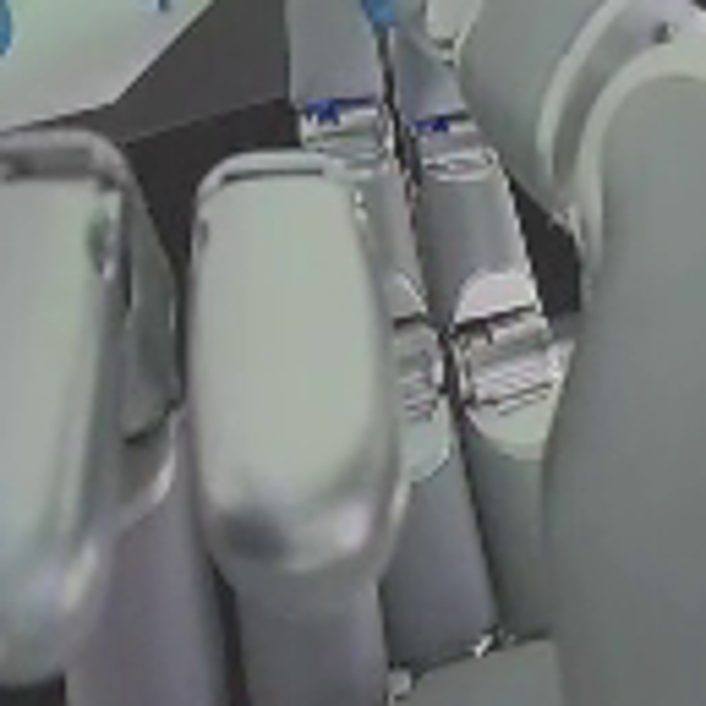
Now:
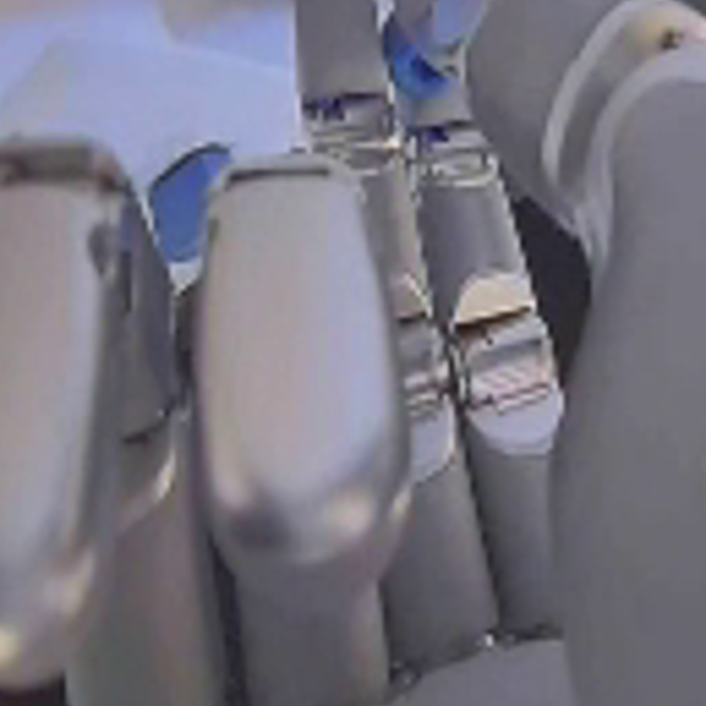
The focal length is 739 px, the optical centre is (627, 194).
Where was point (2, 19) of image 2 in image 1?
out of view
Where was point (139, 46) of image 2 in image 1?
out of view
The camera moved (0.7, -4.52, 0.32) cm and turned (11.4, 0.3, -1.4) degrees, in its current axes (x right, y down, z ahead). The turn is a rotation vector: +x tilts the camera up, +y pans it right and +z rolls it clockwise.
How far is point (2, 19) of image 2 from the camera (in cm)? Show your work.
Match in image 1: out of view, so can't triangulate
Estimated depth ≈ 8.9 cm
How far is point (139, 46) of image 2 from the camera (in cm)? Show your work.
Match in image 1: out of view, so can't triangulate
Estimated depth ≈ 11.9 cm
